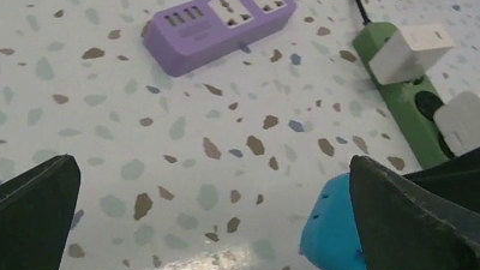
(1) In a mirrored, selfie-style preview of this shot, which way from the blue plug seen at [330, 243] is the white plug seen at [413, 48]: left or right?
Solution: left
(2) If this photo were flipped upside down, would the blue plug seen at [330, 243] appear below the white plug seen at [413, 48]?
Solution: no
(3) If I put my fingers on the right side of the blue plug seen at [330, 243], from the camera's view, are they between the blue plug seen at [330, 243] and the white plug seen at [413, 48]?
Solution: yes
